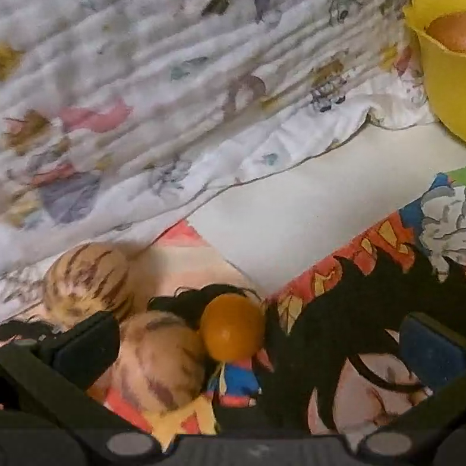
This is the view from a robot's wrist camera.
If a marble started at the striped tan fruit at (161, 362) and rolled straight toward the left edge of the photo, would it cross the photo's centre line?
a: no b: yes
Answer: a
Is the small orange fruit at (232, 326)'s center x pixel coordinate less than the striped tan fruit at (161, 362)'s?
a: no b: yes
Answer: a
